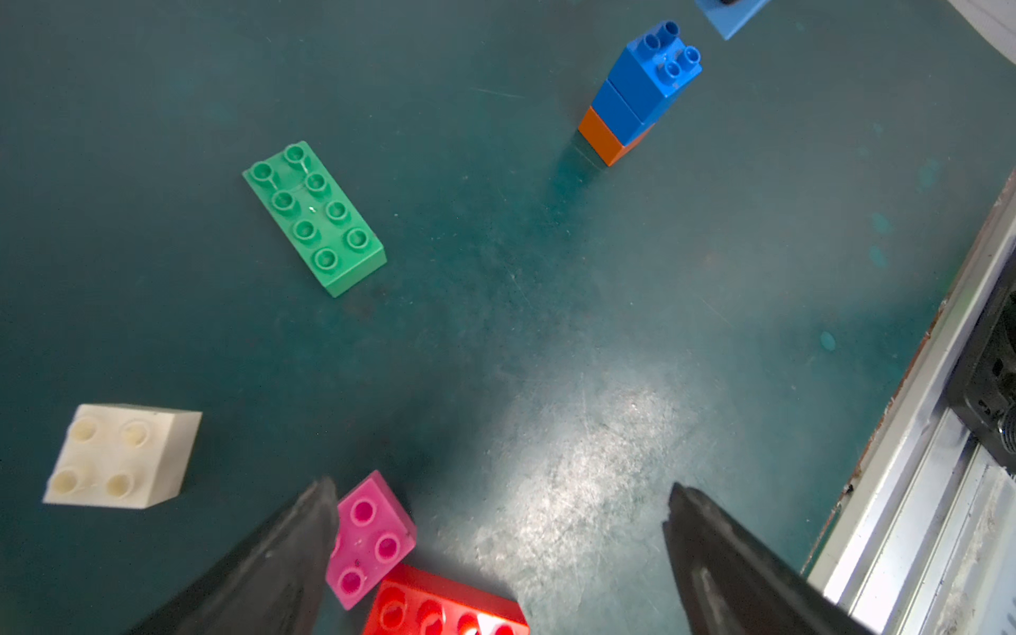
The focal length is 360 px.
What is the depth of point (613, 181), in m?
0.220
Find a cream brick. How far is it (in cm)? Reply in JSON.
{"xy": [120, 456], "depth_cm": 12.8}
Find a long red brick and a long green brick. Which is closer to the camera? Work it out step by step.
Long red brick: pixel (445, 604), depth ≈ 13.9 cm
Long green brick: pixel (313, 218), depth ≈ 16.1 cm
Compare the depths: 13.9 < 16.1
Closer to the camera: long red brick
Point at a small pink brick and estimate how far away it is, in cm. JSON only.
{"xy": [371, 538], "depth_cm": 13.7}
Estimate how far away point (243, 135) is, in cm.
17.9
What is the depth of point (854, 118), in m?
0.283
